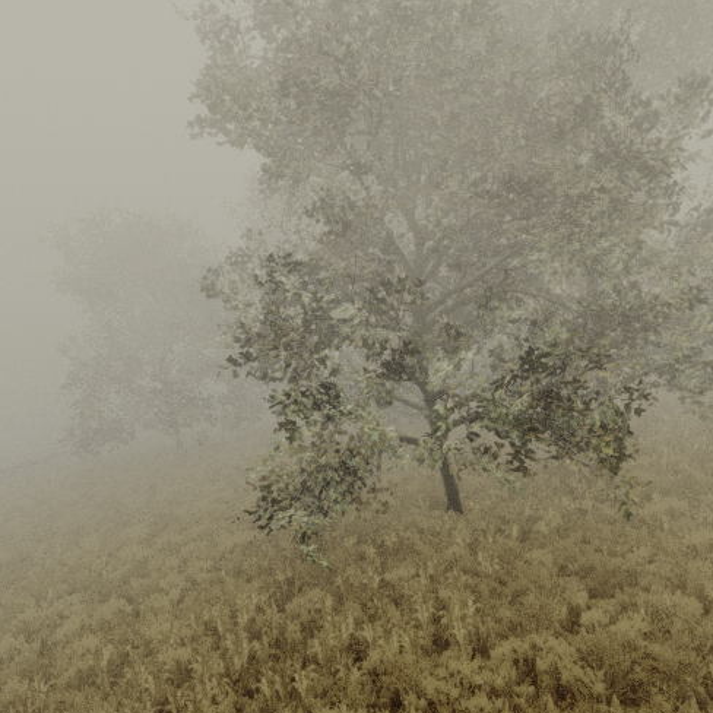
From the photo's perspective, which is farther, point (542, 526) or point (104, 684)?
point (542, 526)

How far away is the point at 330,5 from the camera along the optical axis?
31.3ft

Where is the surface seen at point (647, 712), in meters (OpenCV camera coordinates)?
(3.23, 3.92, 5.31)

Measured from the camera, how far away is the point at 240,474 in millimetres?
21825

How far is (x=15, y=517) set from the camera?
20993 mm

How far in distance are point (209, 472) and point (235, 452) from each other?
5.68 meters

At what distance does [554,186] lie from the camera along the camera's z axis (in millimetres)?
9711

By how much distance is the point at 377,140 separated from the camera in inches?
482

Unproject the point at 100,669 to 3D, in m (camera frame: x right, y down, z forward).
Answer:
(-4.17, 5.08, 7.92)

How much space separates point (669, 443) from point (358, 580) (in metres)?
11.1

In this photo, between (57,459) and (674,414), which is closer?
(674,414)

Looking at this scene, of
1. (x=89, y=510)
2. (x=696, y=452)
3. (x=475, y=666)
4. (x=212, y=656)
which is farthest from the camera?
(x=89, y=510)

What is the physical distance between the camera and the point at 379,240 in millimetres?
13506

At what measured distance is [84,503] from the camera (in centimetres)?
2212

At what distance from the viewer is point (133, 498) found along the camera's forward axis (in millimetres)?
20201

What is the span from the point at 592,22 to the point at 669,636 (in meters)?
14.5

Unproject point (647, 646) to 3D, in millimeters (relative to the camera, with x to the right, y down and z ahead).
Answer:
(3805, 3765, 6229)

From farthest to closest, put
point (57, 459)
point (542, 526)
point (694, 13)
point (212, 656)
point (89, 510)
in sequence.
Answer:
point (57, 459), point (89, 510), point (694, 13), point (542, 526), point (212, 656)

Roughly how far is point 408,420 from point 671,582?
20.1m

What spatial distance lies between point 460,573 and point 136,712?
5183 mm

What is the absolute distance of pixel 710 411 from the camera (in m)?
12.0

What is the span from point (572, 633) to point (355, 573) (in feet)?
12.9

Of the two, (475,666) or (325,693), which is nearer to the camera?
(475,666)
